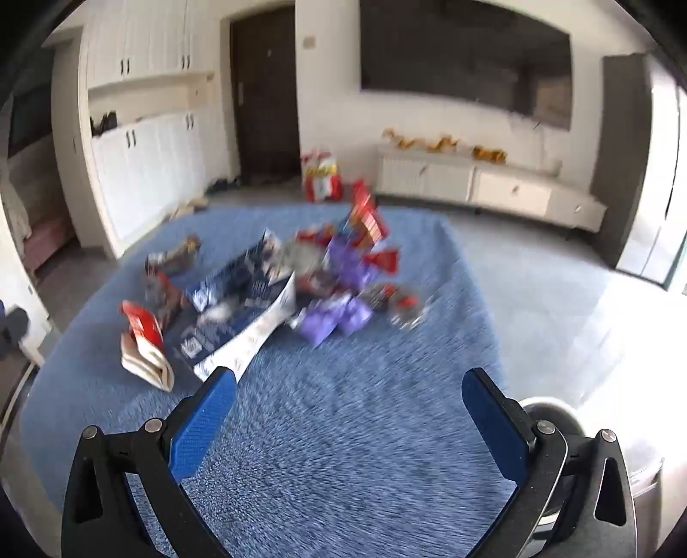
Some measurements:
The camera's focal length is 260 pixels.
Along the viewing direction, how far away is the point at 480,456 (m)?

0.15

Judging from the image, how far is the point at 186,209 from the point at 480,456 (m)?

2.58

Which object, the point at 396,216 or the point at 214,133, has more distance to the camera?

point at 214,133

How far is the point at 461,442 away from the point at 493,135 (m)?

2.00

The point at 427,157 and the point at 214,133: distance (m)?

2.17

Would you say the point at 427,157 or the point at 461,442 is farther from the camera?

point at 427,157

